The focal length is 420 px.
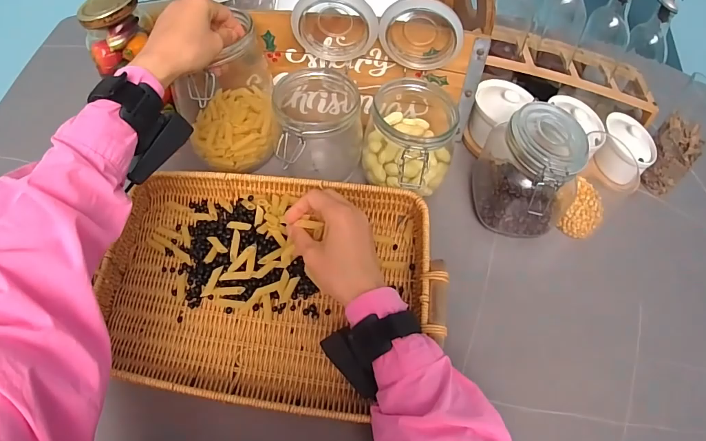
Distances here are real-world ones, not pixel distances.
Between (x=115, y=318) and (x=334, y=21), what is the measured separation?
0.42 metres

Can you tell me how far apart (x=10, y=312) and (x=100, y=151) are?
0.13 meters

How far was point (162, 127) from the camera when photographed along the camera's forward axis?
31.6cm

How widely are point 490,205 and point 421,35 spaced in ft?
0.72

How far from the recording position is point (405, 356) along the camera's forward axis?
0.32m

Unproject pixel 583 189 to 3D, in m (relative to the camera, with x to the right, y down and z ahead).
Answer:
(0.322, -0.046, 0.518)

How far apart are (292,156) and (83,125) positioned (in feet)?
0.73

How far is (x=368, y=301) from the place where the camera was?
13.54 inches

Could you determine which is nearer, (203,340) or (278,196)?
(203,340)

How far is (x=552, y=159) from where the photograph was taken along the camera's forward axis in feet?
1.29

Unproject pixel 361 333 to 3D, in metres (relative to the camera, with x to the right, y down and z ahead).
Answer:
(0.009, 0.095, 0.350)

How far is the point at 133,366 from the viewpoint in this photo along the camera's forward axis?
1.272 feet

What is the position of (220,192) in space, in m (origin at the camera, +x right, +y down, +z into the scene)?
(-0.161, -0.036, 0.497)

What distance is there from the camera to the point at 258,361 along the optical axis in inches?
16.12

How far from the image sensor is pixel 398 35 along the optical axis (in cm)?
44.7

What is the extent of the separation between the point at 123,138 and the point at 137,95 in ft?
0.11

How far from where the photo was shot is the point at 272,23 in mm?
453

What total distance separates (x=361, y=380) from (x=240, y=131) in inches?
12.24

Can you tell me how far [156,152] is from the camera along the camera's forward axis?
31.8cm

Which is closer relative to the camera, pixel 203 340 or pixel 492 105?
pixel 203 340
